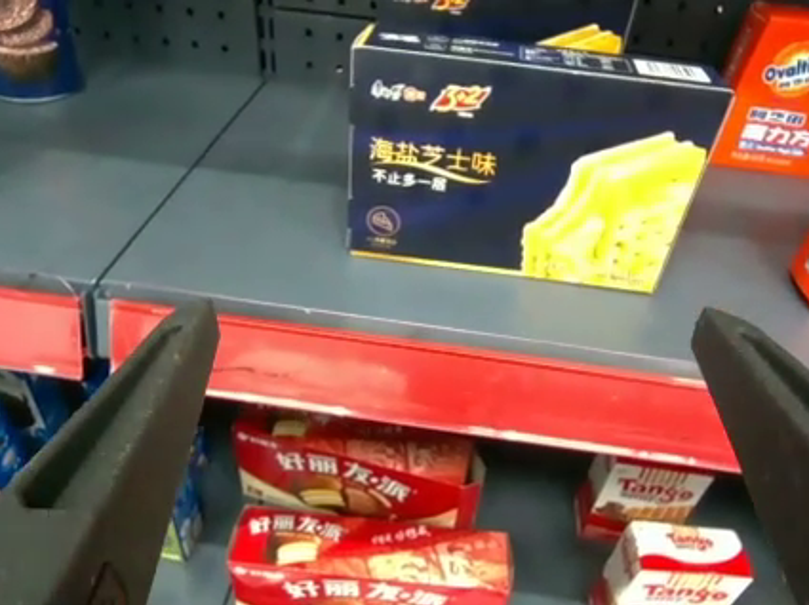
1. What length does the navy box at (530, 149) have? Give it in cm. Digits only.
17.2
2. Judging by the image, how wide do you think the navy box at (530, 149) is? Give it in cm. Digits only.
11.2
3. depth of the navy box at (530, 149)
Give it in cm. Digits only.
30.1
